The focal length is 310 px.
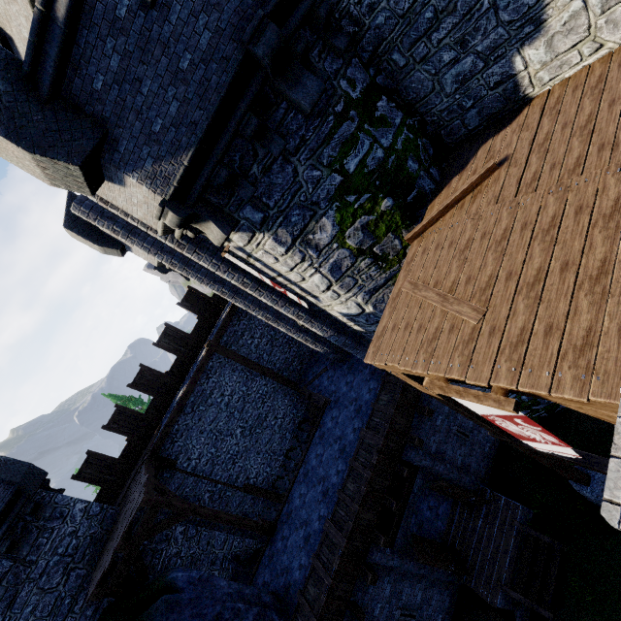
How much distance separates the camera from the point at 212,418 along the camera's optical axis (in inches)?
559

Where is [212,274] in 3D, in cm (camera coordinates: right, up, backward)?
(-359, 132, -1130)

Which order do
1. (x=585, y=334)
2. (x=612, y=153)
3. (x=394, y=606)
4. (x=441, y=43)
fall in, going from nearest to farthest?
(x=585, y=334)
(x=612, y=153)
(x=441, y=43)
(x=394, y=606)

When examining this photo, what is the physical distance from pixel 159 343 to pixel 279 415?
673 centimetres

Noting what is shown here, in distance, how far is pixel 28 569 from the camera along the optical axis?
9469mm

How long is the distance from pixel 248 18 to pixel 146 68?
5.81ft

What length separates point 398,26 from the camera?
18.7 feet

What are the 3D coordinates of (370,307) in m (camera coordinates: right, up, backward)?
(1.60, 0.09, -8.34)

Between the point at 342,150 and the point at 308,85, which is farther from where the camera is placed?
the point at 342,150

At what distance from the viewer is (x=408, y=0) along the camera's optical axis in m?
5.30

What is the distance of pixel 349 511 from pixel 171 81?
1130 centimetres

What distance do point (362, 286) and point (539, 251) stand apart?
13.9ft

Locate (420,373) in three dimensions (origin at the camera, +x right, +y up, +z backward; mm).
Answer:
(1663, -945, -4688)

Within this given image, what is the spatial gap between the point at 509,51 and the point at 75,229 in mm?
12880

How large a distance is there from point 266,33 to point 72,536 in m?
14.9

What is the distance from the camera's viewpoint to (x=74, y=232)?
423 inches

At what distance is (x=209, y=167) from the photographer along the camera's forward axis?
230 inches

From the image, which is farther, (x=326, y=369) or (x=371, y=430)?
(x=326, y=369)

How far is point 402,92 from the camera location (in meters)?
6.73

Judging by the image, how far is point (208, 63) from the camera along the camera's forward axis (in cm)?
487

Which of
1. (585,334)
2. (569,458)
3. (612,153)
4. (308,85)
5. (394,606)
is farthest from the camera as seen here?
(394,606)

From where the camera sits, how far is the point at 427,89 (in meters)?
6.45

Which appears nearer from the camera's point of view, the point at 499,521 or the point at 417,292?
the point at 417,292
